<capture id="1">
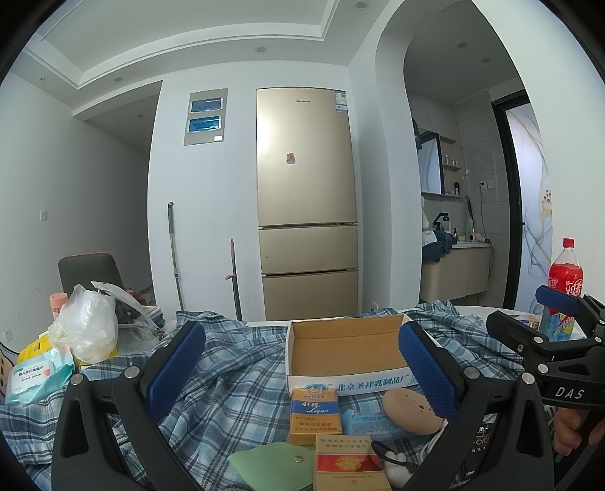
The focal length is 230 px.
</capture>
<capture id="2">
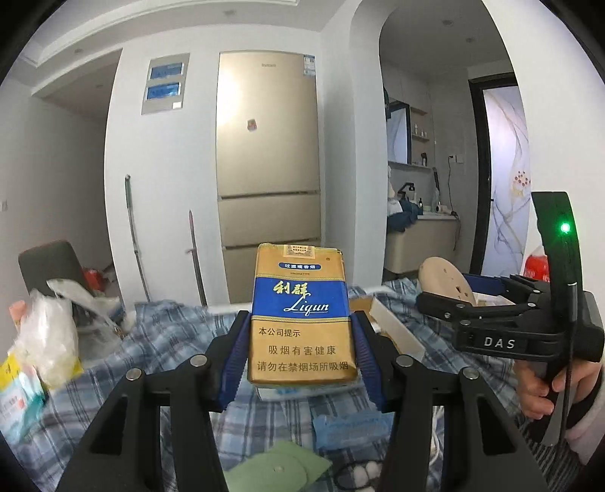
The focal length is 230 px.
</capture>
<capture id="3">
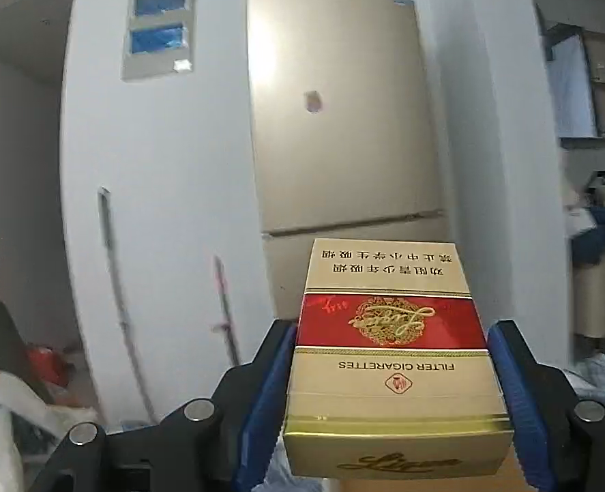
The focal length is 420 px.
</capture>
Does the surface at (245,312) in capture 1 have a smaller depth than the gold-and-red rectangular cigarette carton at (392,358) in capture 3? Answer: no
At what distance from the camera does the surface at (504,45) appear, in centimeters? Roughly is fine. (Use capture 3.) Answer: around 121 cm
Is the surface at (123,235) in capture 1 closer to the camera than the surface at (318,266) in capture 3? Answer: no
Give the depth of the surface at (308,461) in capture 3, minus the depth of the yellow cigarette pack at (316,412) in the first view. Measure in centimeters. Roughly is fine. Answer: -12 cm
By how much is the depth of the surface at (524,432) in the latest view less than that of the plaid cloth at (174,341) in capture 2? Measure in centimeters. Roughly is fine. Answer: 26 cm
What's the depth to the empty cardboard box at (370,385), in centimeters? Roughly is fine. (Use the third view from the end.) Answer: around 27 cm
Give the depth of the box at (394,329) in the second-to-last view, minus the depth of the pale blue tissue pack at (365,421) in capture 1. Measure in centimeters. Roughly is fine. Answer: 18 cm
